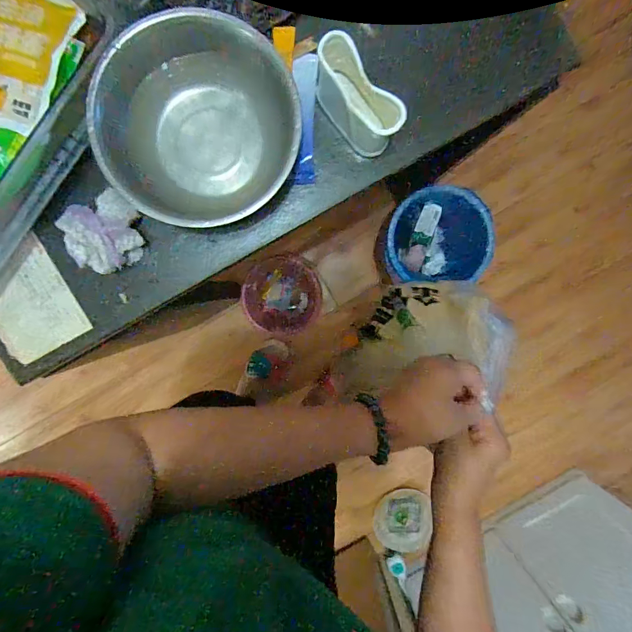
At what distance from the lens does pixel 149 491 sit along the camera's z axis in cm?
26.5

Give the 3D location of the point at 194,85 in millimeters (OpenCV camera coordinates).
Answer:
(-136, -258, 432)

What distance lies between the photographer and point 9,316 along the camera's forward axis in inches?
18.41

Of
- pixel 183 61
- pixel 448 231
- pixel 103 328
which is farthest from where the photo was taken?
pixel 448 231

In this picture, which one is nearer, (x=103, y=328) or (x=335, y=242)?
(x=103, y=328)

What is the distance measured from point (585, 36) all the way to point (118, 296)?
145.9 centimetres

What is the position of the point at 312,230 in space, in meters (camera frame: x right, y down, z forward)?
(-0.011, -0.261, 1.169)

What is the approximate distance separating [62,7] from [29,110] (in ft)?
0.373

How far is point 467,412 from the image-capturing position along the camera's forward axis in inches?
15.55

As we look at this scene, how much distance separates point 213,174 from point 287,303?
755mm

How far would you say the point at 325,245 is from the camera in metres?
1.182

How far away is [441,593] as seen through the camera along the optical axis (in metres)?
0.354

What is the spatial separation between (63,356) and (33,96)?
11.42 inches

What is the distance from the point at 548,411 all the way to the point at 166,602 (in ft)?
4.803

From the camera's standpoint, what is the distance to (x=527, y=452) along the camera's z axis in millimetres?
1470

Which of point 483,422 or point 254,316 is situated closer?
point 483,422

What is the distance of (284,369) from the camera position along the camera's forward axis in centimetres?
122.6

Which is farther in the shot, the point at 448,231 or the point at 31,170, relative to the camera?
the point at 448,231

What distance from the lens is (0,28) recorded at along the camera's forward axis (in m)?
0.375

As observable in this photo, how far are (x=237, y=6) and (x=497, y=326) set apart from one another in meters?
0.491

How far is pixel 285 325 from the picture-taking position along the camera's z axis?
1.209 meters

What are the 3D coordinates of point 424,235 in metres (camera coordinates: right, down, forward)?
(0.289, -0.214, 1.028)

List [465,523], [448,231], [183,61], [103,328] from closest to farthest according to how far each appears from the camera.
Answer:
1. [465,523]
2. [183,61]
3. [103,328]
4. [448,231]
